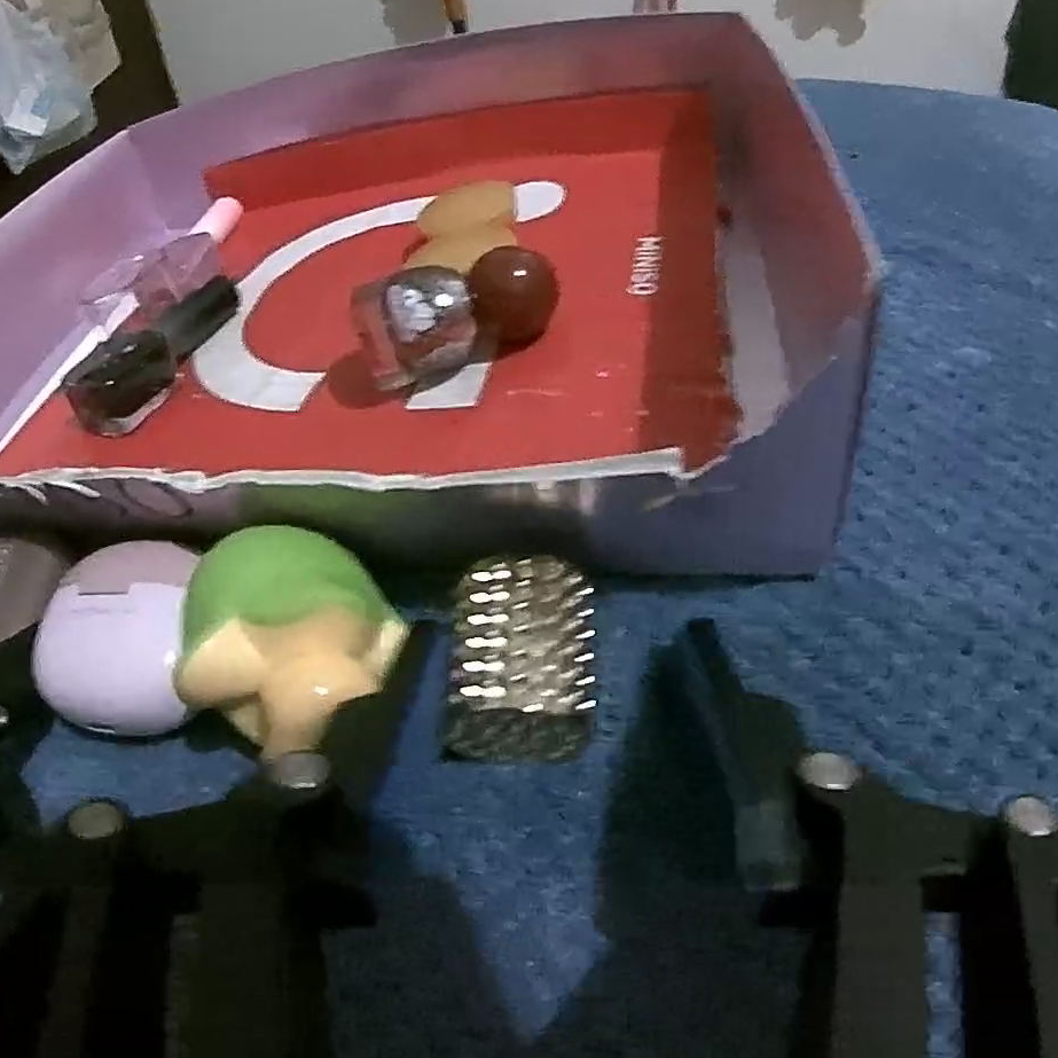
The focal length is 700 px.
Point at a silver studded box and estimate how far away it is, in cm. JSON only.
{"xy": [524, 652], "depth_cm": 11.1}
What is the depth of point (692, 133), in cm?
26.7
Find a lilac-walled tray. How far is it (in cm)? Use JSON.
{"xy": [329, 486], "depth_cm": 11.5}
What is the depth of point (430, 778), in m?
0.117
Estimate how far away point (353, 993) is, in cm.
8.9
